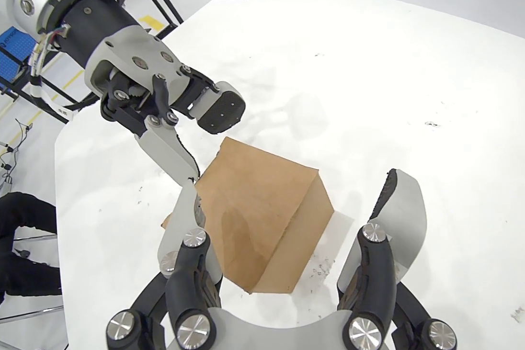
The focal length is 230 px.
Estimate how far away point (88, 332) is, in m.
0.238
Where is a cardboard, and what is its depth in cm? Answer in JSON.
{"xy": [286, 197], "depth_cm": 14.7}
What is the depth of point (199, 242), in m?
0.087
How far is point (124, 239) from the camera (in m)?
0.279
